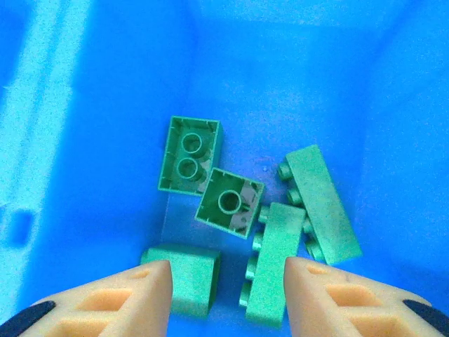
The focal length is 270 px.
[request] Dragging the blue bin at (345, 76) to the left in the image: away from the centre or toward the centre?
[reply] Toward the centre.
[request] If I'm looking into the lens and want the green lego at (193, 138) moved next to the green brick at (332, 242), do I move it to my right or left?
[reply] Left.
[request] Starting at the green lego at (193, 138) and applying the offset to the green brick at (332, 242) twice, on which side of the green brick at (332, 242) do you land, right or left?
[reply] Right.
